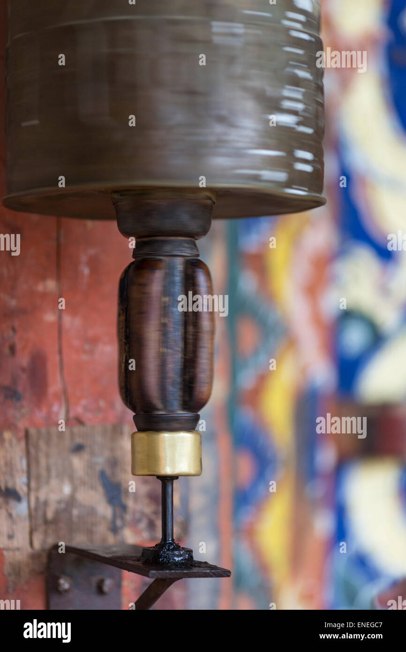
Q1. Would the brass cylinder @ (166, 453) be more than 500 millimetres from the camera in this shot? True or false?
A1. true

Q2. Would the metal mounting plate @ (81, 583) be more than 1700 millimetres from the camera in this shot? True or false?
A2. false

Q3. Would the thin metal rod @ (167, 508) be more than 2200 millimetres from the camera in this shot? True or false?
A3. false

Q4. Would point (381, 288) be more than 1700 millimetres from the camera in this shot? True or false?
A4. false

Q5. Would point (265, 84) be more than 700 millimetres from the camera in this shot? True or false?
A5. true

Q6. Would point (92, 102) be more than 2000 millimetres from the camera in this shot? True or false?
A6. false

